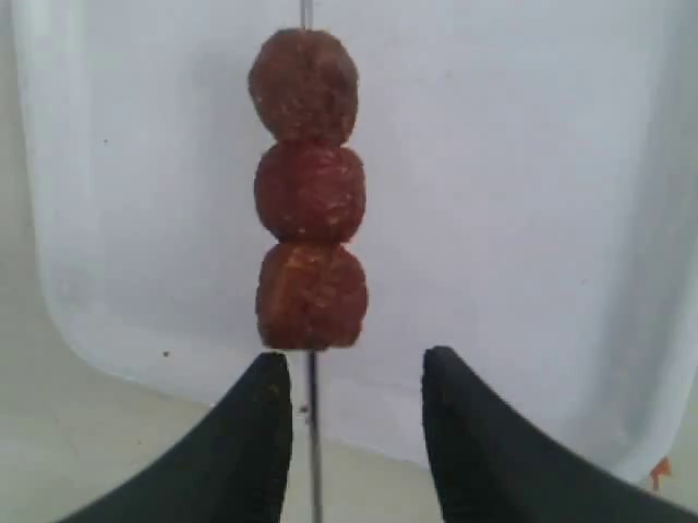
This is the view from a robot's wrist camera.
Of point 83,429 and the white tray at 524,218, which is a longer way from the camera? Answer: Point 83,429
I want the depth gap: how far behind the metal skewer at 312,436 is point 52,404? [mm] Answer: ~39 mm
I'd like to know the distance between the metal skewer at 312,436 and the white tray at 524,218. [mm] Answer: ~96 mm
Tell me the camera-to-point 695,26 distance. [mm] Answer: ~112 mm
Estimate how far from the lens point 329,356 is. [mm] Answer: ~162 mm
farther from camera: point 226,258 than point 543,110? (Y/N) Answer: Y
